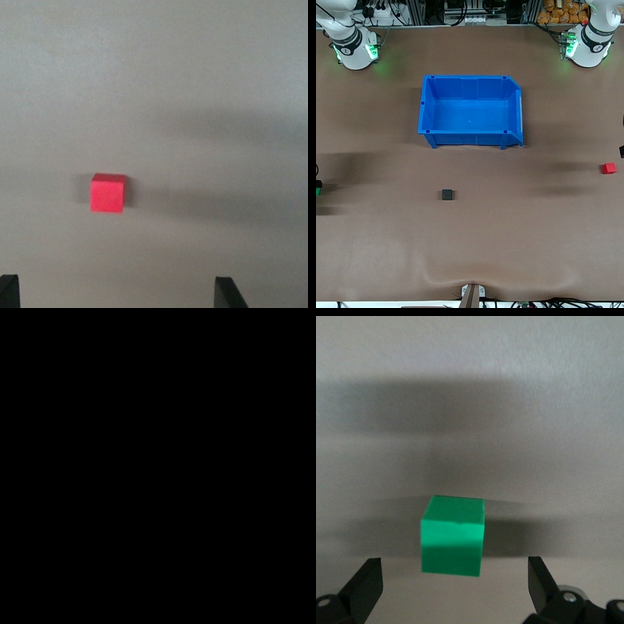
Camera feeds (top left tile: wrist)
If the gripper were to line up with the red cube at (106,192), would it shift left or right? Answer in JSON.
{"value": "left"}
How far must you still advance to be level with the red cube at (106,192) (centimeters)? A rough figure will do. Answer in JSON.
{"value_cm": 18}
